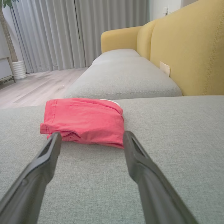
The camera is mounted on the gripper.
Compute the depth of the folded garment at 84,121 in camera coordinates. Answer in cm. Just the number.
26.0

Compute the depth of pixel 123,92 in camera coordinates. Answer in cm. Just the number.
69.3

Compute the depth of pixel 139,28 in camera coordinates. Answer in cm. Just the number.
269.5

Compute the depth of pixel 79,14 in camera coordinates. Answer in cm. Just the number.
340.5

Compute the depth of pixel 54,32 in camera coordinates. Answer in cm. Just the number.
353.2

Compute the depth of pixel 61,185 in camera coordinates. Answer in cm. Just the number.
20.1

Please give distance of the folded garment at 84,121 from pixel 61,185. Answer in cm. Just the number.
10.9

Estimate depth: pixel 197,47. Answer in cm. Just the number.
63.5

